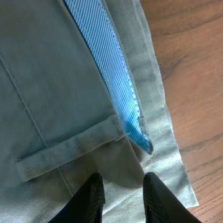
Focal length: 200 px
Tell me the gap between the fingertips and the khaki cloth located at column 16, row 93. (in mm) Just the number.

65

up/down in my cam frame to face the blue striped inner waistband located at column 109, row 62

up

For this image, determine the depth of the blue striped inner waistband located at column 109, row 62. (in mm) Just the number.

103

